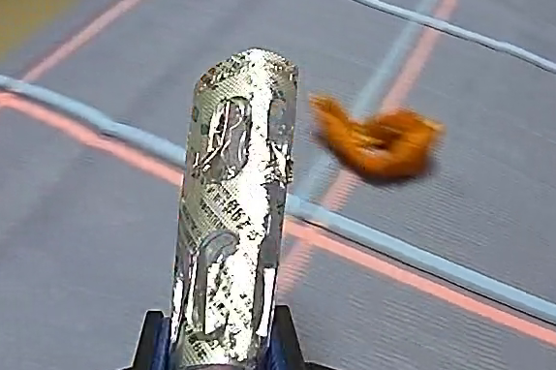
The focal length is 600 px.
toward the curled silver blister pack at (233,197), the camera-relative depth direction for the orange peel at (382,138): closer
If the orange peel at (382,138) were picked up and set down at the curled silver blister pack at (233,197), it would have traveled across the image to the left.
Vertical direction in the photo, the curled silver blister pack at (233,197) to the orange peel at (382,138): up.
